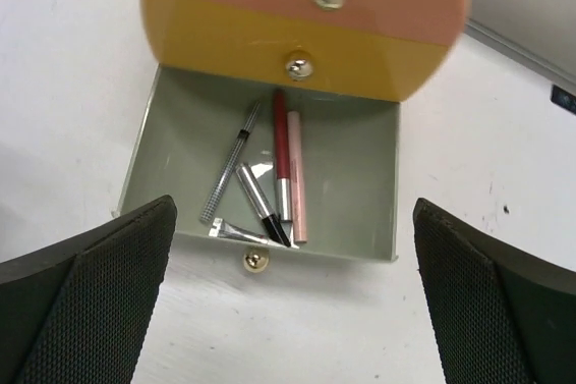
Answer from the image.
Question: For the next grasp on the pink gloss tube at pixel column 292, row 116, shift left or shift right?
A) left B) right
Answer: A

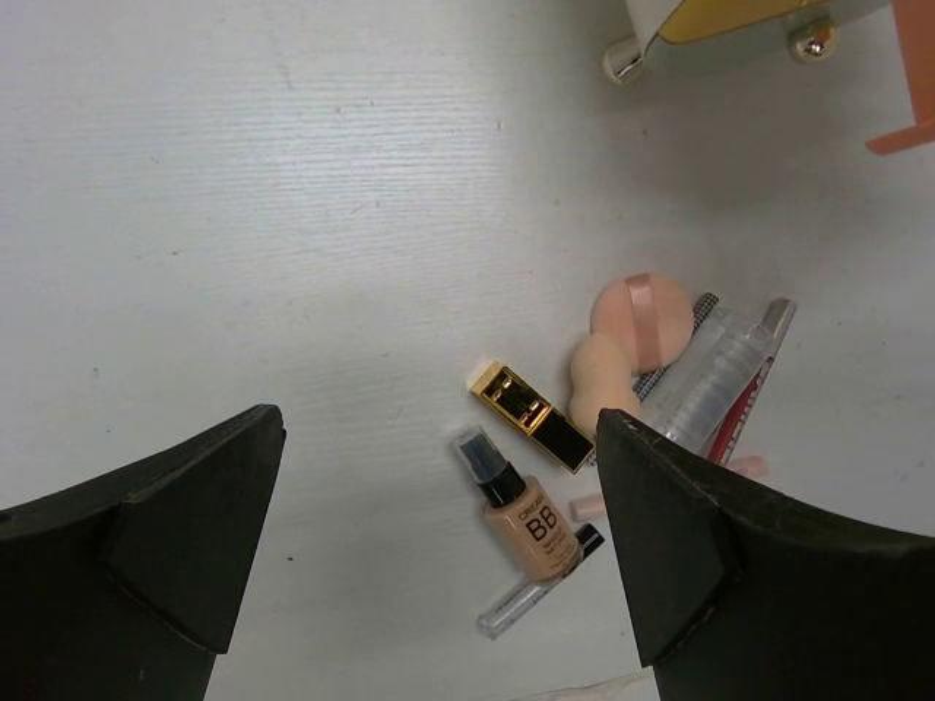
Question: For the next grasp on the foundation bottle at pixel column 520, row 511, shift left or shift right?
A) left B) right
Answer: B

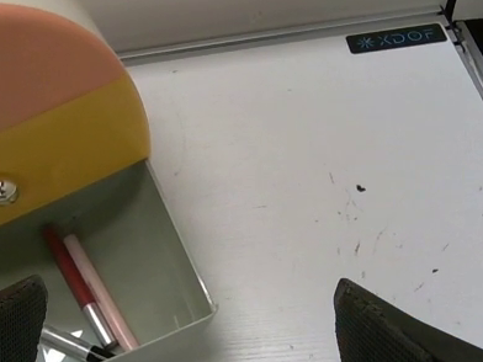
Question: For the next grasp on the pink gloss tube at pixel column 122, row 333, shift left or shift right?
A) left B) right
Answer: A

